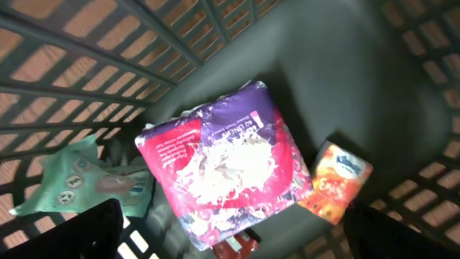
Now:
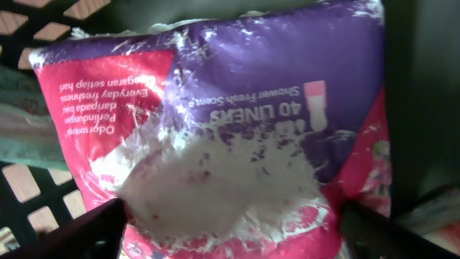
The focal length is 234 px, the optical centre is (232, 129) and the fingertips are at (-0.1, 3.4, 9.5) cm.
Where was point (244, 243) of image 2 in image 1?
[250, 188]
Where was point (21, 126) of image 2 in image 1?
[113, 186]
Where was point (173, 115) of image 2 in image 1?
[207, 141]
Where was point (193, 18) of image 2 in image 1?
[196, 105]
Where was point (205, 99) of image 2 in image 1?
[217, 130]
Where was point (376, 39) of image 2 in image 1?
[266, 92]
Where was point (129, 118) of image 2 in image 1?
[190, 148]
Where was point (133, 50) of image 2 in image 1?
[184, 122]
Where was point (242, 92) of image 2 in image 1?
[230, 123]
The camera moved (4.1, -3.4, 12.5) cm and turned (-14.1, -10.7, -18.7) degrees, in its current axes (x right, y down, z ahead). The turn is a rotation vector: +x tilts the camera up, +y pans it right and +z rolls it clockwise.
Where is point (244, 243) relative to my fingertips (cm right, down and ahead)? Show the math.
In image 1: (250, 188)
Lens distortion: small
Corrected for the turn = (250, 188) rotated by (14.1, 10.7, 18.7) degrees = (282, 140)
Parallax in y = 140 - 243 = -103 px
Pixels from centre = 140 - 129 = 11 px
Depth = (focal length * move down - pixels from centre * move ahead) / parallax = (234 * (-3.4) - 11 * 12.5) / (-103) = (-795.6 - 137.5) / (-103) = -933.1 / (-103) = 9.1 cm
Right of the camera = (x - centre x) * depth / focal length = (244 - 232) * 9.1 / 234 = 0.5 cm
Down from the camera = (y - centre y) * depth / focal length = (243 - 129) * 9.1 / 234 = 4.4 cm
From the fingertips = (right, down, depth) - fingertips = (0.5, 4.4, 9.1) - (-0.1, 3.4, 9.5) = (0.6, 1.0, -0.4) cm
Between the fingers? yes
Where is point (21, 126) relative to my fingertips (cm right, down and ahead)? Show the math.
In image 1: (113, 186)
Lens distortion: small
Corrected for the turn = (113, 186) rotated by (14.1, 10.7, 18.7) degrees = (162, 95)
Parallax in x = 162 - 21 = 141 px
Pixels from centre = 162 - 232 = -70 px
Depth = (focal length * move right - pixels from centre * move ahead) / parallax = (234 * 4.1 - (-70) * 12.5) / 141 = (959.4 - (-875)) / 141 = 1834.4 / 141 = 13.0 cm
Right of the camera ≈ -11.9 cm
Down from the camera ≈ -0.2 cm
From the fingertips = (right, down, depth) - fingertips = (-11.9, -0.2, 13.0) - (-0.1, 3.4, 9.5) = (-11.8, -3.6, 3.5) cm
Between the fingers? no
